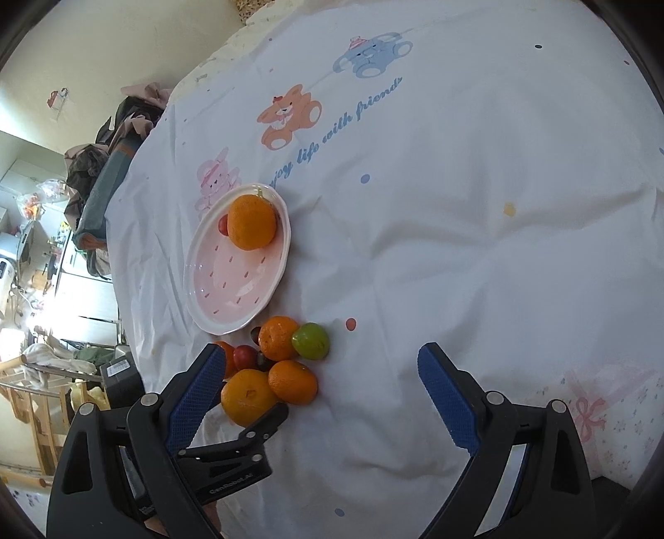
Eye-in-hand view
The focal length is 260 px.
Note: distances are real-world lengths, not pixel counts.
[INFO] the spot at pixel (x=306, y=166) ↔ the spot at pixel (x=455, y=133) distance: 16.9 centimeters
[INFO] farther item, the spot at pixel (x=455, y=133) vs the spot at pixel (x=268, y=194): the spot at pixel (x=268, y=194)
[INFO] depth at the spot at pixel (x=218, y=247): 35.5 centimeters
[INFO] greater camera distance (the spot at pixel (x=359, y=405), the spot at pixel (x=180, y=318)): the spot at pixel (x=180, y=318)
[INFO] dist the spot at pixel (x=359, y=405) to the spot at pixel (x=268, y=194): 24.7 centimeters
